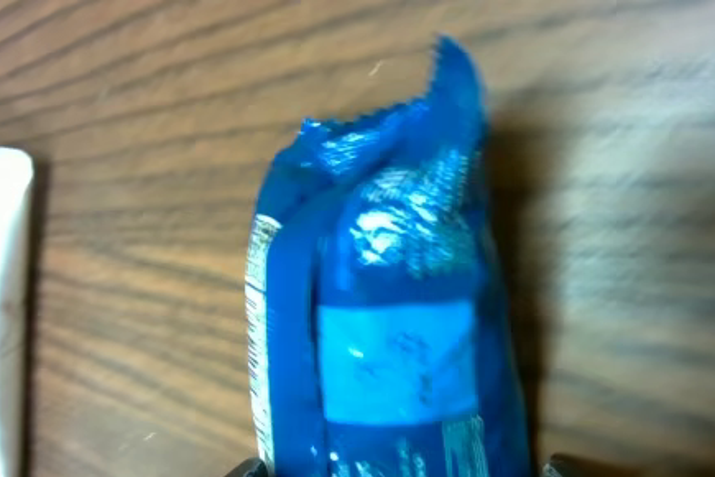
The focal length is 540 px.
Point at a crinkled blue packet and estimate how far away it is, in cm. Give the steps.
Position in the image: (390, 418)
Opposite edges: (250, 339), (505, 312)
Size in pixels = √((505 − 250)² + (339 − 312)²) = 256 px
Physical size ≈ 4.0 cm
Depth = focal length × physical size / size in pixels = 540 × 4.0 / 256 = 8.4 cm
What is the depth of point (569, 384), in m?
0.095
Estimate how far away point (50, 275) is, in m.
0.175
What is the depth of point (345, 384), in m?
0.078
